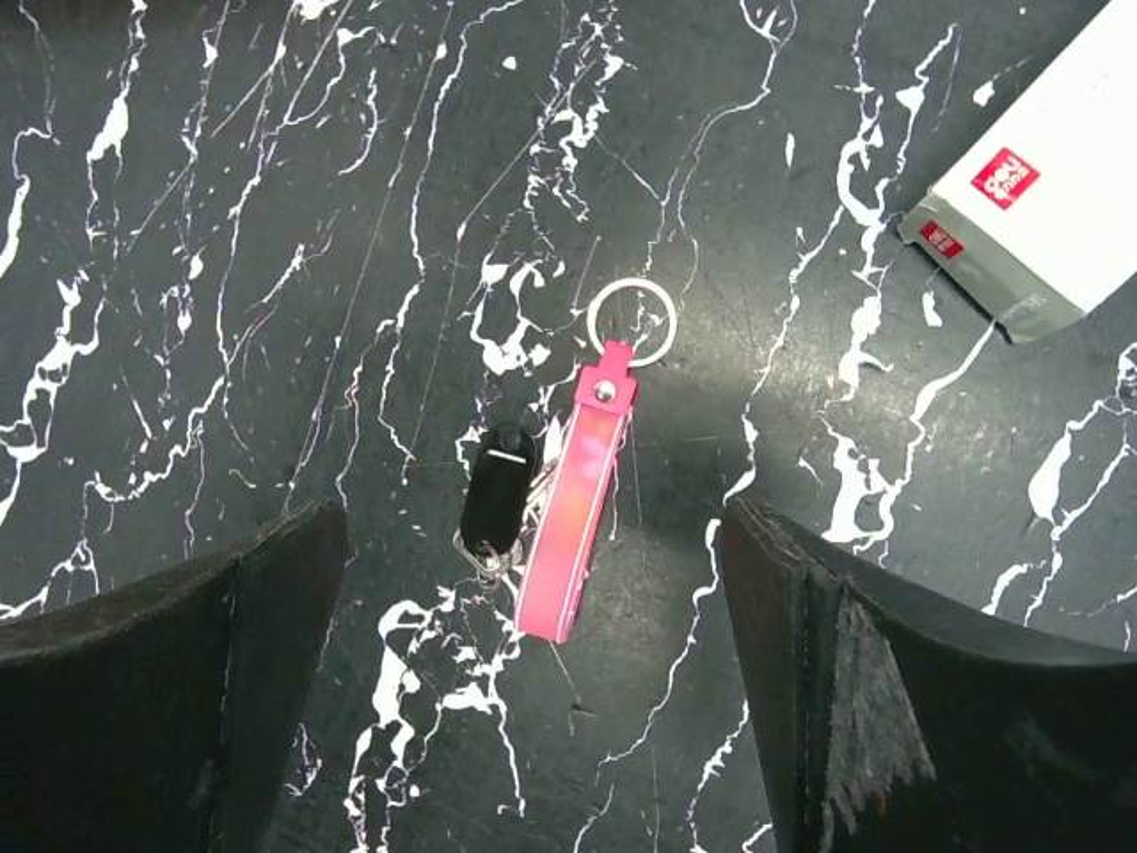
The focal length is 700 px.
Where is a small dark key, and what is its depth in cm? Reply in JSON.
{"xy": [507, 462], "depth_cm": 25.0}
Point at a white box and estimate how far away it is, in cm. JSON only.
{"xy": [1027, 221], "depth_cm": 18.3}
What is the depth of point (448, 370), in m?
0.256
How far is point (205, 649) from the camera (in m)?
0.086
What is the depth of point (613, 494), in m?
0.245
